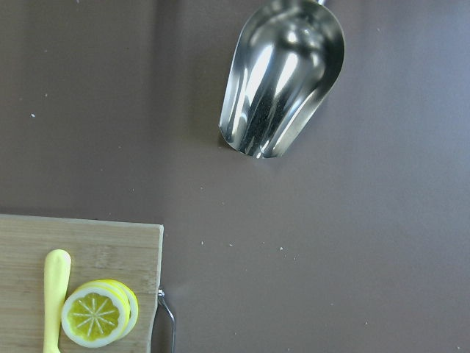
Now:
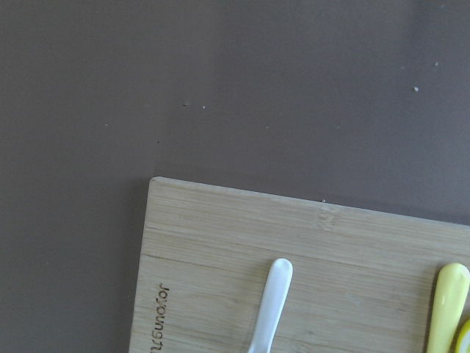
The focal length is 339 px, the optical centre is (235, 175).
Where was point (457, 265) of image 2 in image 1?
[57, 251]
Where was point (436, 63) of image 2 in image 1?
[44, 94]
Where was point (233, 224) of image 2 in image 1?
out of view
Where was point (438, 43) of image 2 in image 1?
[43, 78]
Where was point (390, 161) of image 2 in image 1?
[18, 173]
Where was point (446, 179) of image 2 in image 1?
[63, 184]
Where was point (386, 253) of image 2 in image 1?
[9, 248]
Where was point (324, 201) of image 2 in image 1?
out of view
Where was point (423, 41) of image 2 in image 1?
[32, 78]
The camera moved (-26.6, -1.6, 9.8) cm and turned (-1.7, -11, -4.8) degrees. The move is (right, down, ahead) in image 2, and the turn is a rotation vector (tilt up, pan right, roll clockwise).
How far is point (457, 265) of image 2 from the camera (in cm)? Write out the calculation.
In image 1: (57, 251)
Lens distortion: small
With the camera's turn undone = (57, 251) rotated by (1.7, 11, 4.8) degrees = (129, 224)
Disparity in x = 129 - 457 = -328 px
Pixels from centre = 129 - 235 = -106 px
Depth = (focal length * move right - pixels from centre * move ahead) / disparity = (339 * (-26.6) - (-106) * 9.8) / (-328) = (-9017.4 - (-1038.8)) / (-328) = -7978.6 / (-328) = 24.3 cm
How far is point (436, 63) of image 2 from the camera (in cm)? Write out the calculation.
In image 1: (44, 94)
Lens distortion: small
With the camera's turn undone = (44, 94) rotated by (1.7, 11, 4.8) degrees = (128, 78)
Disparity in x = 128 - 436 = -308 px
Pixels from centre = 128 - 235 = -107 px
Depth = (focal length * move right - pixels from centre * move ahead) / disparity = (339 * (-26.6) - (-107) * 9.8) / (-308) = (-9017.4 - (-1048.6)) / (-308) = -7968.8 / (-308) = 25.9 cm
